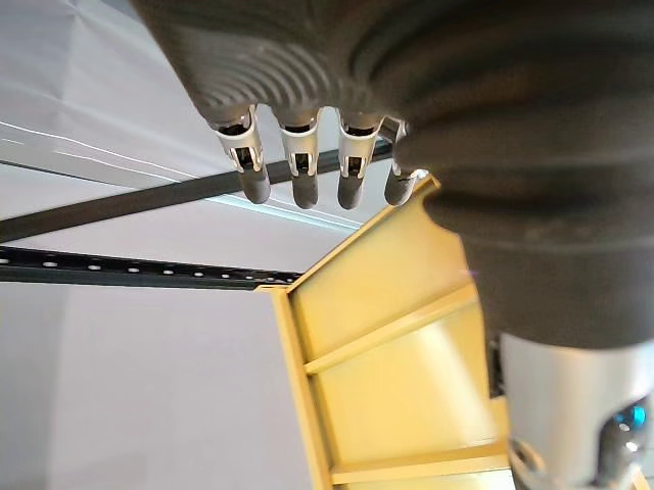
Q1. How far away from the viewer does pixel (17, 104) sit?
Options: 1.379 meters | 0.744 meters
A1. 0.744 meters

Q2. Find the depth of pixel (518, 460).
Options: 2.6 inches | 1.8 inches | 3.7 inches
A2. 3.7 inches

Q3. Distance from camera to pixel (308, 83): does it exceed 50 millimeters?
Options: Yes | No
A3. Yes

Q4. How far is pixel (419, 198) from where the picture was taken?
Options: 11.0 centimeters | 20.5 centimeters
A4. 20.5 centimeters

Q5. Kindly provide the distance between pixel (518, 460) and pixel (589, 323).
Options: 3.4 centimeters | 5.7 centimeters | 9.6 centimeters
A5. 5.7 centimeters

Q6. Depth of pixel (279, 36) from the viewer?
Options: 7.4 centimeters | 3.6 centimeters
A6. 7.4 centimeters

